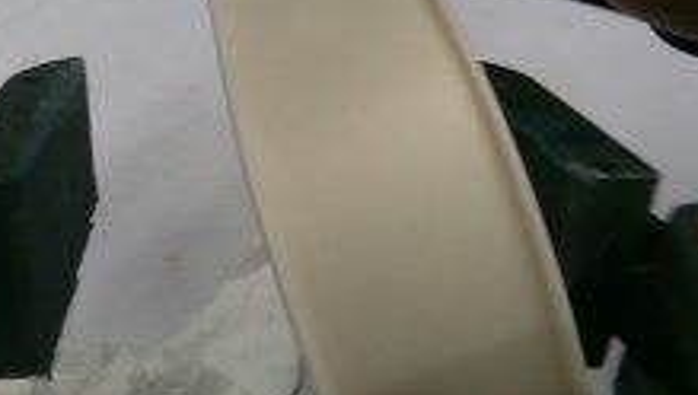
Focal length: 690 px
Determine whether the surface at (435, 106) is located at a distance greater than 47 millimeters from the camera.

yes

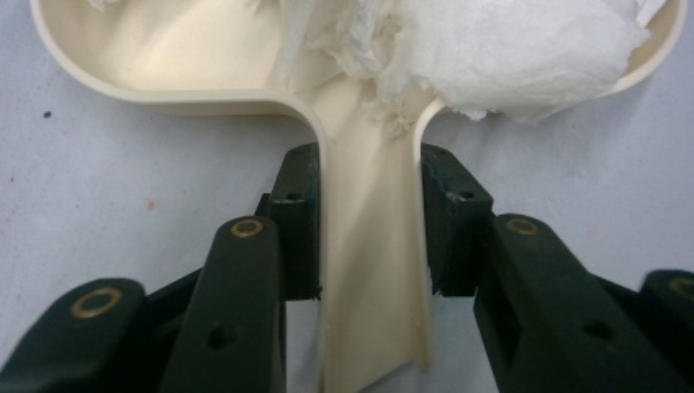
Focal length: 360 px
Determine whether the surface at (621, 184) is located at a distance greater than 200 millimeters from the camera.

no

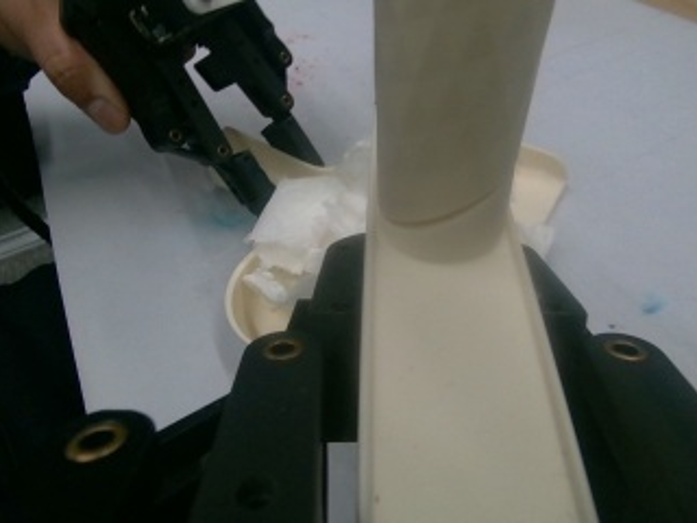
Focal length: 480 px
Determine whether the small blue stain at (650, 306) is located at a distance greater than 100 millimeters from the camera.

yes

